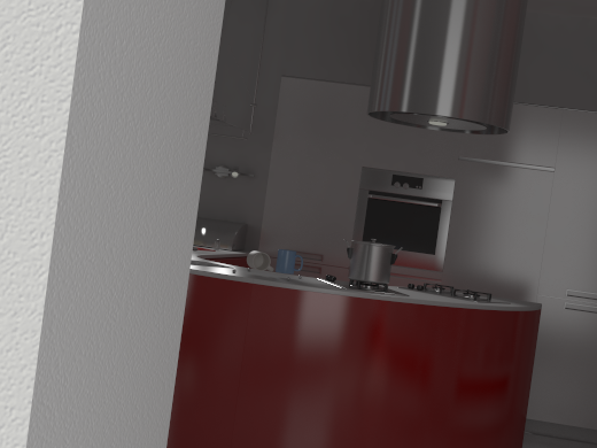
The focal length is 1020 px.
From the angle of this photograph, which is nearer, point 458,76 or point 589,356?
point 458,76

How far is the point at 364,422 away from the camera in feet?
13.6

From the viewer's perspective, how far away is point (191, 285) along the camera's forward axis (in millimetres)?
4228

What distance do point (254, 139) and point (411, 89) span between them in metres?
2.47

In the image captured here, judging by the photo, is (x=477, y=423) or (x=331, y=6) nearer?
(x=477, y=423)

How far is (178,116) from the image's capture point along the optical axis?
885 millimetres

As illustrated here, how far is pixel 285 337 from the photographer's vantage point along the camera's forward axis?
412 cm

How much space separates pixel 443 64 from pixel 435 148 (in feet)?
7.12

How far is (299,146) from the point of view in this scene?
21.6ft

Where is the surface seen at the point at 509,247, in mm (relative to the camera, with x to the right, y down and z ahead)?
(1314, 147, 6284)

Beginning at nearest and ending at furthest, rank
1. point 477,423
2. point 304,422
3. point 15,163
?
point 15,163 < point 304,422 < point 477,423

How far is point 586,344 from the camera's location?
6177 mm

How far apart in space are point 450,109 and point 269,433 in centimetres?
153

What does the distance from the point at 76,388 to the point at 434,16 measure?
3720mm

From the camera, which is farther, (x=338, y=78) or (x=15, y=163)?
(x=338, y=78)

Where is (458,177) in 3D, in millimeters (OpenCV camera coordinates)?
(1007, -292, 6355)

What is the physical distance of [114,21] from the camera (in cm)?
73

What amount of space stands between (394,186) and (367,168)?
0.21 m

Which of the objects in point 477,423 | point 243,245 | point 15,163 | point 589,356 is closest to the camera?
point 15,163

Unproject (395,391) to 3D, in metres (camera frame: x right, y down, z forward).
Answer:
(0.40, 0.69, 4.19)

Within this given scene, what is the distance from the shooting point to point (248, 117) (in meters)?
6.64

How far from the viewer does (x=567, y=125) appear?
20.4 ft

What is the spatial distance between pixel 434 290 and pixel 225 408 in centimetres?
122
